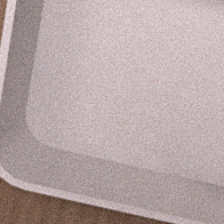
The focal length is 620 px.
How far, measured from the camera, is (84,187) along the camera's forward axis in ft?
0.902

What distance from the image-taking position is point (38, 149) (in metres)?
0.303

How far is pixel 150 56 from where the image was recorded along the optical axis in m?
0.286

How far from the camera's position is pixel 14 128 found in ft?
0.956

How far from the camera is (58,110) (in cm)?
30.2
